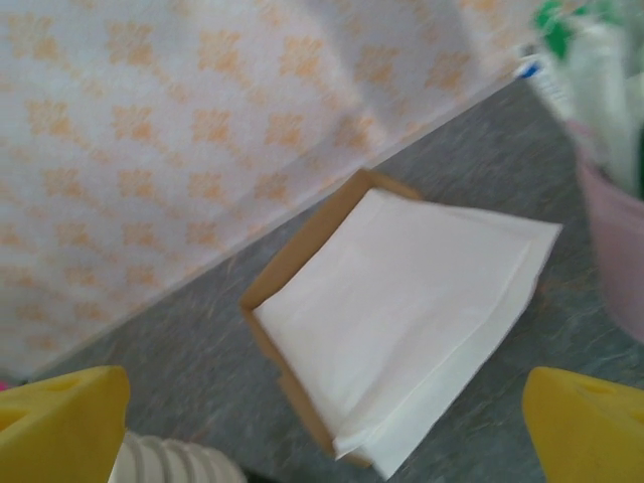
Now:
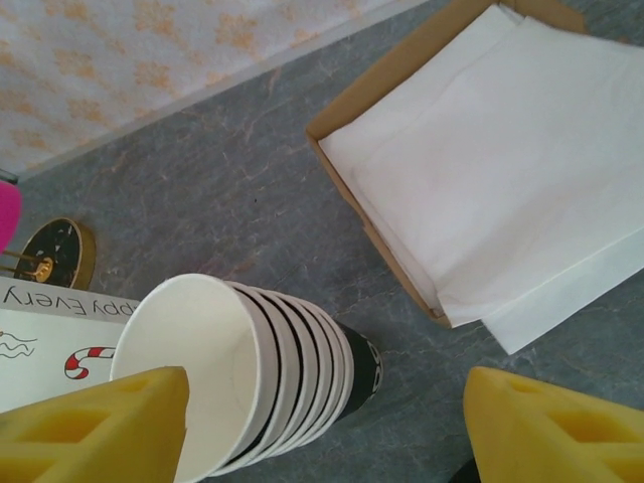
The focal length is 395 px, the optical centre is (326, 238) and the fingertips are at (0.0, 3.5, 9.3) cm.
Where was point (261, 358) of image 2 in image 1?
out of view
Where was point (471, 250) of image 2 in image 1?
[370, 383]
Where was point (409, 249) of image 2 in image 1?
[324, 393]
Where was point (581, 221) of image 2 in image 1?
[428, 343]
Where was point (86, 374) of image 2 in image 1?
out of view
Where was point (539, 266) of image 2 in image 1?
[401, 387]
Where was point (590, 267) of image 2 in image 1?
[435, 380]
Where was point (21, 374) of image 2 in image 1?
out of view
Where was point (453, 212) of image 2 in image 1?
[354, 354]
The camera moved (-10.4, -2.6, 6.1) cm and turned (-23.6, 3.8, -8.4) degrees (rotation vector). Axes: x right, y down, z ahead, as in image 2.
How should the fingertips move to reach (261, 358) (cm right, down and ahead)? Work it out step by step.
Same point in image 1: out of view, so can't triangulate
Depth ≈ 15.6 cm
Right of the camera = (x - centre x) · depth / focal length = (261 - 326) · 15.6 / 395 = -2.6 cm
Down from the camera = (y - centre y) · depth / focal length = (358 - 238) · 15.6 / 395 = 4.7 cm
From the fingertips = (right, down, depth) - fingertips = (-2.6, 4.7, 15.6) - (0.0, 3.5, 9.3) = (-2.6, 1.2, 6.3) cm
Between the fingers? no
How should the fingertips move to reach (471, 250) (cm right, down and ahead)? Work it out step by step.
Same point in image 1: (370, 383)
Lens distortion: small
Corrected for the turn = (370, 383) rotated by (23.6, -3.8, 8.4) degrees = (333, 217)
Shift in x = 333 - 471 = -138 px
Pixels from centre = 333 - 326 = 7 px
Depth = (focal length · move right - pixels from centre · move ahead) / shift = (395 · (-10.4) - 7 · 6.1) / (-138) = (-4108 - 42.7) / (-138) = -4150.7 / (-138) = 30.1 cm
Right of the camera = (x - centre x) · depth / focal length = (471 - 326) · 30.1 / 395 = 11.0 cm
Down from the camera = (y - centre y) · depth / focal length = (250 - 238) · 30.1 / 395 = 0.9 cm
From the fingertips = (right, down, depth) - fingertips = (11.0, 0.9, 30.1) - (0.0, 3.5, 9.3) = (11.0, -2.6, 20.8) cm
Between the fingers? no
